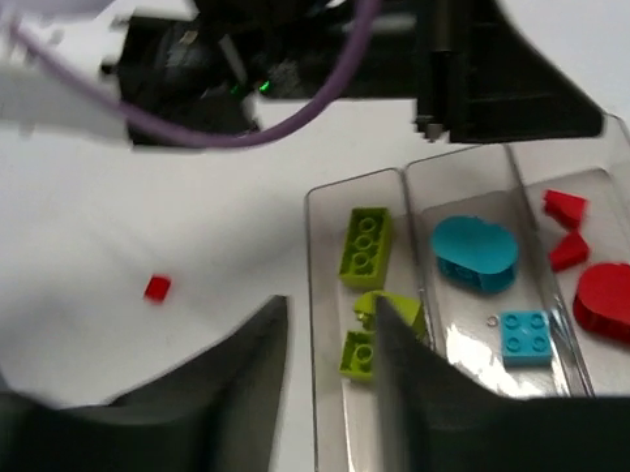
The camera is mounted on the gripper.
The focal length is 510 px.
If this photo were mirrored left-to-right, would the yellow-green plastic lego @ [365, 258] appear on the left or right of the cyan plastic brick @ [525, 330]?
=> right
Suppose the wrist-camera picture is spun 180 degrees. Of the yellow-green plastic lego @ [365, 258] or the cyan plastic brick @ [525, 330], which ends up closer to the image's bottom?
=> the yellow-green plastic lego
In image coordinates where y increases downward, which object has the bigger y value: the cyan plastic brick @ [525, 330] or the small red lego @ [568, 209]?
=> the cyan plastic brick
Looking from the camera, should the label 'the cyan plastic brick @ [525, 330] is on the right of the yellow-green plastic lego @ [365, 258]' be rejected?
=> no
